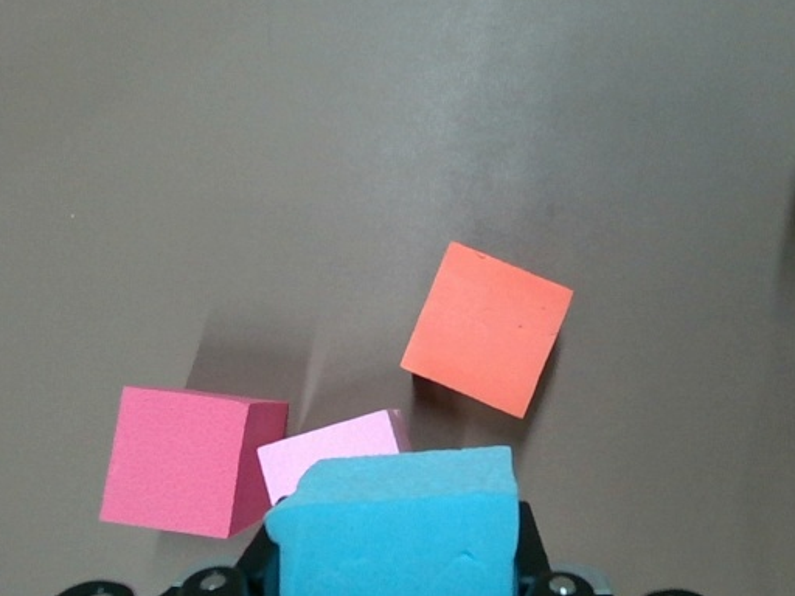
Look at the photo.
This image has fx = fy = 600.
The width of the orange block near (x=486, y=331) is 58 millimetres.
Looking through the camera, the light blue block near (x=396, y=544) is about 124 millimetres away.
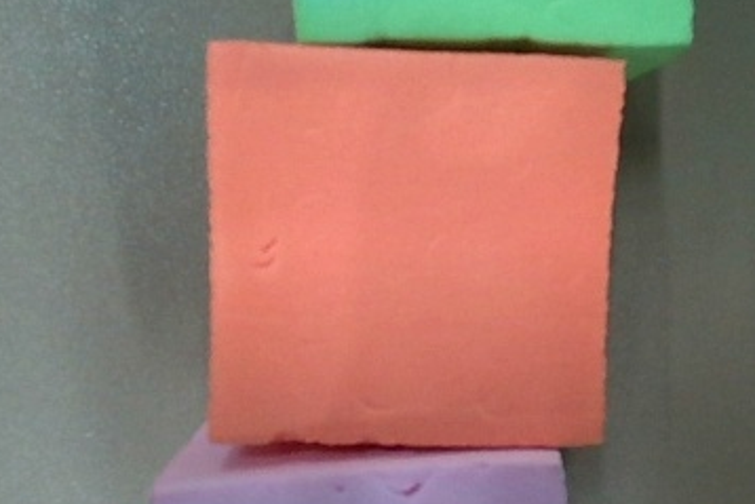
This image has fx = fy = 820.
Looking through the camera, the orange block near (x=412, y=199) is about 119 millimetres away.
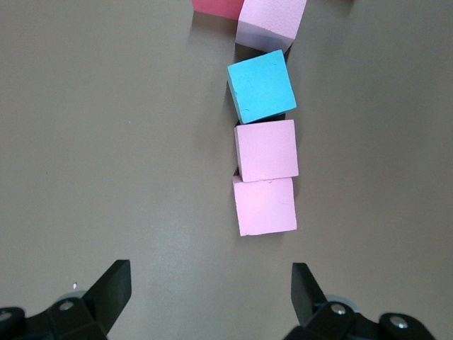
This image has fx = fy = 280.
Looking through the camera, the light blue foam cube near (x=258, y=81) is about 284 millimetres away.
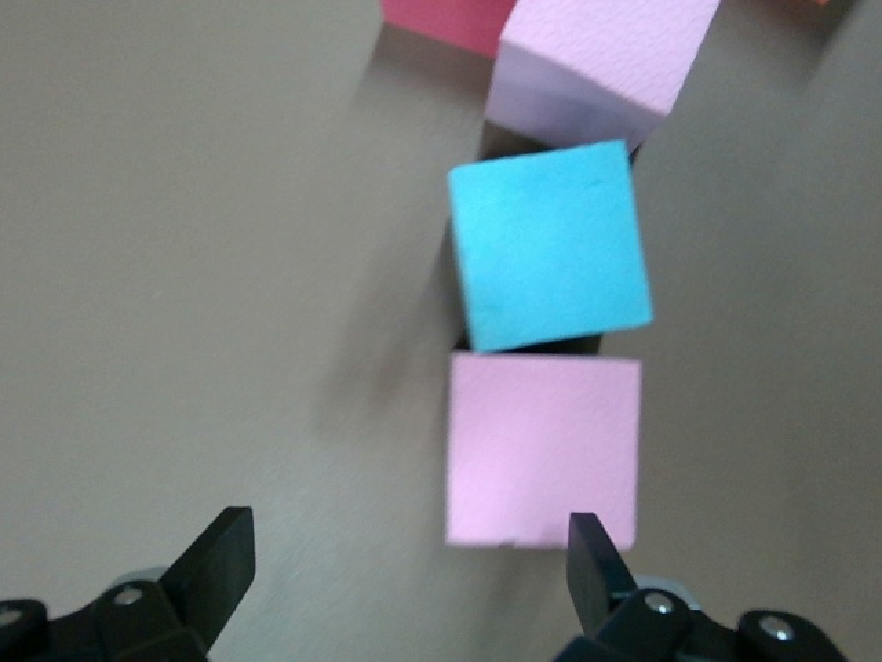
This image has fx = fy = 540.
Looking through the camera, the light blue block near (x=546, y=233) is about 175 millimetres away.
